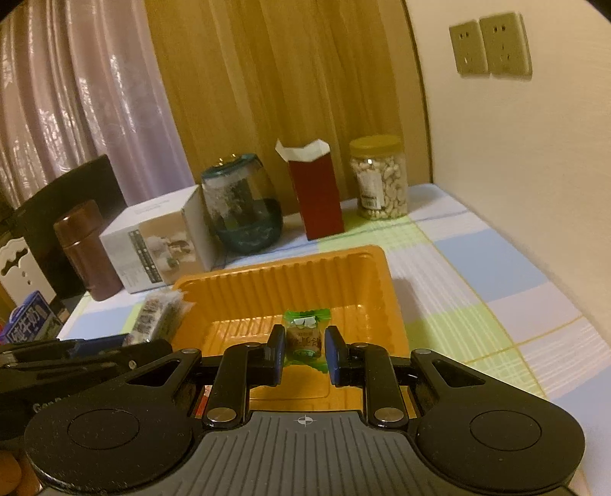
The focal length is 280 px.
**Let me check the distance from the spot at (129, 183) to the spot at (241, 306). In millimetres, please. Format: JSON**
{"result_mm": 1374}

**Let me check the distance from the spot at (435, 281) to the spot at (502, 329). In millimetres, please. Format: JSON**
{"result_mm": 111}

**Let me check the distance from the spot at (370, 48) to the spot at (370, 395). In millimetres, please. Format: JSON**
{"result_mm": 583}

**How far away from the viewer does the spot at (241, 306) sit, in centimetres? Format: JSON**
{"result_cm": 35.8}

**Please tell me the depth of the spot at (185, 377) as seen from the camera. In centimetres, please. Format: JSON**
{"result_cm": 7.2}

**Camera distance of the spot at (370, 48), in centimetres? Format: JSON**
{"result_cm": 42.4}

